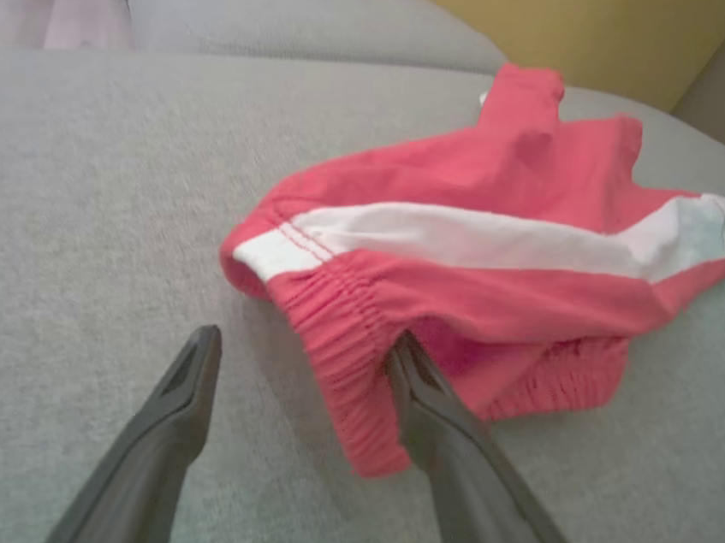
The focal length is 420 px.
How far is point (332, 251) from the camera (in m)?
0.114
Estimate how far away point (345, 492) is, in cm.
12.8
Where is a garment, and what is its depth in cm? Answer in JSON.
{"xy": [480, 237], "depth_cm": 12.1}
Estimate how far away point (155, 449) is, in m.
0.071
